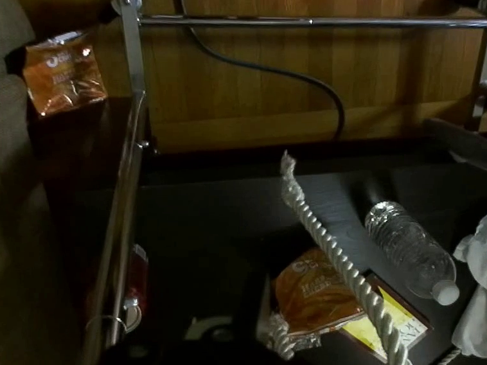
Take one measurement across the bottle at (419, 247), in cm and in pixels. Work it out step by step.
True span: about 5.5 cm
Opposite edges: (398, 268), (431, 237)
Span in pixels = sqrt((431 - 398)^2 + (268 - 237)^2) = 45 px
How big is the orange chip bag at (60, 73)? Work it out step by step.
True span: about 13.3 cm
Opposite edges: (50, 39), (72, 109)
Span in pixels = sqrt((72 - 50)^2 + (109 - 39)^2) = 73 px
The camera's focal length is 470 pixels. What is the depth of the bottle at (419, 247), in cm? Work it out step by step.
Distance = focal length * true span / span in pixels = 470 * 5.5 / 45 = 57.4 cm
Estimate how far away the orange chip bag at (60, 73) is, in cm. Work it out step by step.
Distance = focal length * true span / span in pixels = 470 * 13.3 / 73 = 85.6 cm
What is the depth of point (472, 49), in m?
1.058
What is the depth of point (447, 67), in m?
1.064
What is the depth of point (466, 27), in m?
0.970
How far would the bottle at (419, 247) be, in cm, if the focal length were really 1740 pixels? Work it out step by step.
Distance = focal length * true span / span in pixels = 1740 * 5.5 / 45 = 212.7 cm
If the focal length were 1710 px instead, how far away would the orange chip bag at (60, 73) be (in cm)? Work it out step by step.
Distance = focal length * true span / span in pixels = 1710 * 13.3 / 73 = 311.5 cm
